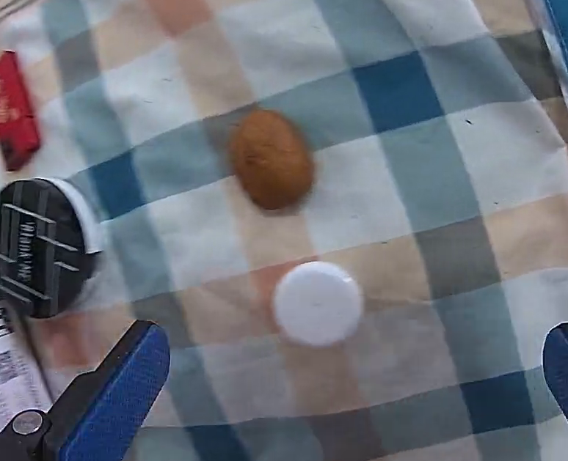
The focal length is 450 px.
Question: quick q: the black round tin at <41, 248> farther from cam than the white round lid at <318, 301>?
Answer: yes

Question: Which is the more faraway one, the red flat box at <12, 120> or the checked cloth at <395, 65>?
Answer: the red flat box

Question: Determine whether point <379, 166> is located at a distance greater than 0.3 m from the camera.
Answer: no

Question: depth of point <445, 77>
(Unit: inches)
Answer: 6 in

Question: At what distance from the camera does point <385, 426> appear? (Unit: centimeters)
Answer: 19 cm

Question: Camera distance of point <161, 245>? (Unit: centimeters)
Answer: 21 cm

